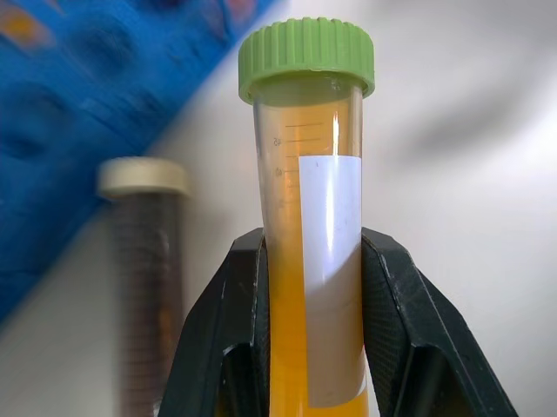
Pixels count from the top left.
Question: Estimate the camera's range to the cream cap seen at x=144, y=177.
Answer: About 0.142 metres

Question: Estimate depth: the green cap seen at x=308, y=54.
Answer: About 0.073 metres

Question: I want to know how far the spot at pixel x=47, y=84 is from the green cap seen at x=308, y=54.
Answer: About 0.108 metres

